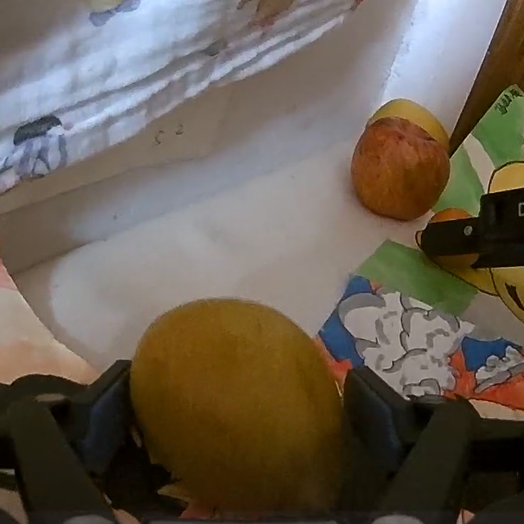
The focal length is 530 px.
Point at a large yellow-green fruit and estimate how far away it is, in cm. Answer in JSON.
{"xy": [236, 404], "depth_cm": 11.7}
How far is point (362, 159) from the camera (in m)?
0.323
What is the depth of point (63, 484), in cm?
7.0
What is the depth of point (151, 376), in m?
0.127
